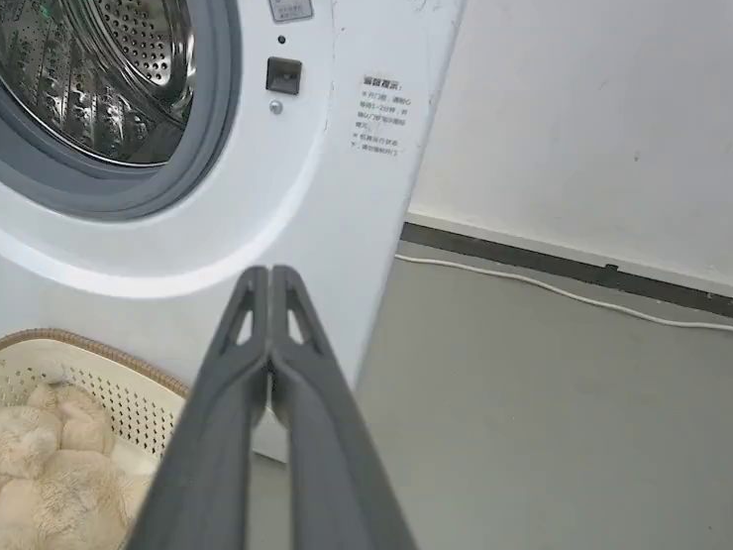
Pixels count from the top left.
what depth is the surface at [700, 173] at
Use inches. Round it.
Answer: 33
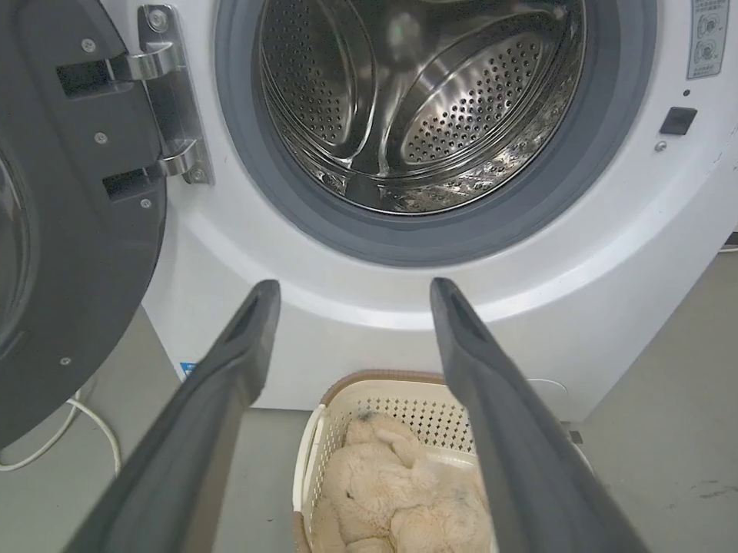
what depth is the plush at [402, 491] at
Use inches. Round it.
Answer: 16
